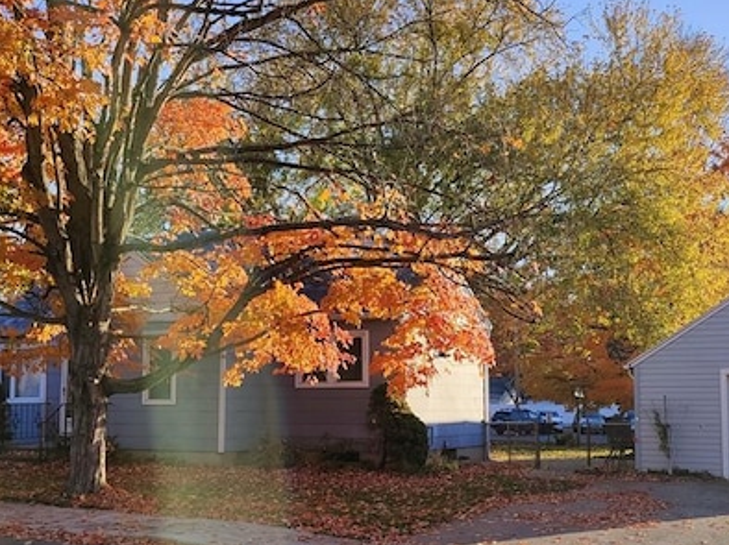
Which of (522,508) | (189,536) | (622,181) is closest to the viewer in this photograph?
(189,536)

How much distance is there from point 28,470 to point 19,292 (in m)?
3.86

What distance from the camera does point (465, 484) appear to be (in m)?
16.8

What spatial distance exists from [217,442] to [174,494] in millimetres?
5878

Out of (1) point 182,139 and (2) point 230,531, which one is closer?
(2) point 230,531

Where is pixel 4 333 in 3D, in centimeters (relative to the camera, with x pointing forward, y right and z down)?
(1847, -706, 121)

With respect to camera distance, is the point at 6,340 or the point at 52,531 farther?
the point at 6,340

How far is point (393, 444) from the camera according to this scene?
18912mm

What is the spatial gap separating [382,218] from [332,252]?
4.17 ft

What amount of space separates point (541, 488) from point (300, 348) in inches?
203

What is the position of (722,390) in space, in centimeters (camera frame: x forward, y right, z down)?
(1910, 741, 245)

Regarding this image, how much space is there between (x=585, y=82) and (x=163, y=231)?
1314 cm

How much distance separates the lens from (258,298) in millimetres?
14675

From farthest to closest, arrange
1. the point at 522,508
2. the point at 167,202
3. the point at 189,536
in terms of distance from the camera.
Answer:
the point at 167,202 > the point at 522,508 > the point at 189,536

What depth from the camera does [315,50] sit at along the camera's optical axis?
43.6ft

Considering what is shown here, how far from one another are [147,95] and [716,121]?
19.5m

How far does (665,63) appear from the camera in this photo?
87.4ft

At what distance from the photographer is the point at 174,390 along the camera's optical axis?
21.7 m

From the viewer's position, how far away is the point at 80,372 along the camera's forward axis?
14.3 meters

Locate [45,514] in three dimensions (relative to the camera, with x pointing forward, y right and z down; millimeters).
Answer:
(12765, -4363, 3318)

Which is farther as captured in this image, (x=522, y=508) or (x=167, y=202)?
(x=167, y=202)

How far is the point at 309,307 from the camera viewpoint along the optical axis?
1554 cm

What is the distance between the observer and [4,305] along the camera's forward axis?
14.9 metres
